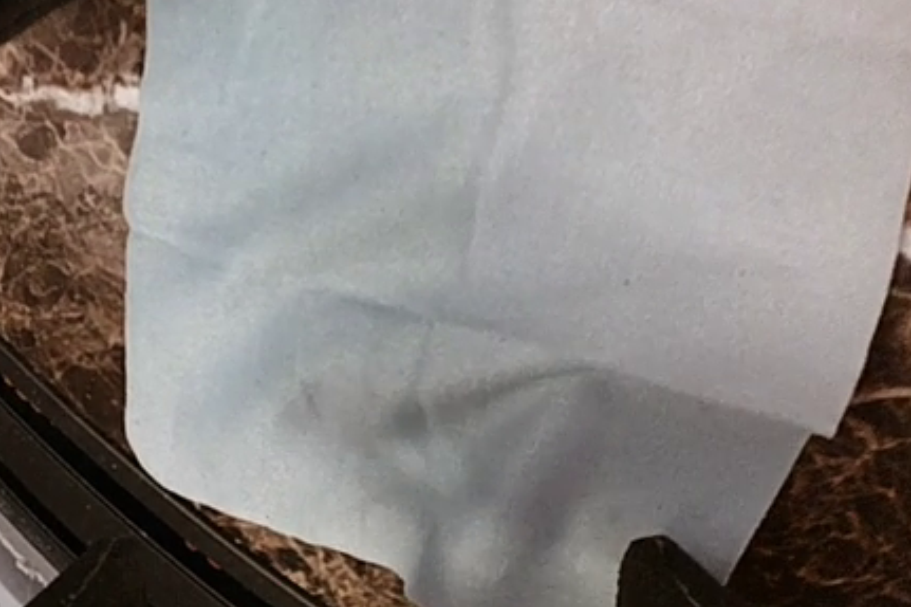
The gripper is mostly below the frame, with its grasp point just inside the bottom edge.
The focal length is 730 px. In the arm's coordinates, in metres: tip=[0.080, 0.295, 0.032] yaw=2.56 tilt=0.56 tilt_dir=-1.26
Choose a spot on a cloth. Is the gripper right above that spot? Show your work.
Cloth: pixel (529, 134)
Where the gripper would land: (450, 504)
Offset right in the picture ≈ 0.012 m
Offset up in the picture ≈ 0.062 m
Picture right, in the arm's axes = (cos(yaw), sin(yaw)) = (cos(2.56), sin(2.56)) = (-0.836, 0.549)
Picture up, in the arm's axes = (-sin(yaw), cos(yaw)) = (-0.549, -0.836)
Move = offset right · picture right + offset up · picture up = 0.012 · (-0.836, 0.549) + 0.062 · (-0.549, -0.836) = (-0.044, -0.045) m
Target = tip + move = (0.080, 0.295) + (-0.044, -0.045) = (0.036, 0.250) m
Length of the move = √((-0.044)² + (-0.045)²) = 0.063 m
Lined up (within 0.02 m)? 0.063 ≥ 0.02, so no
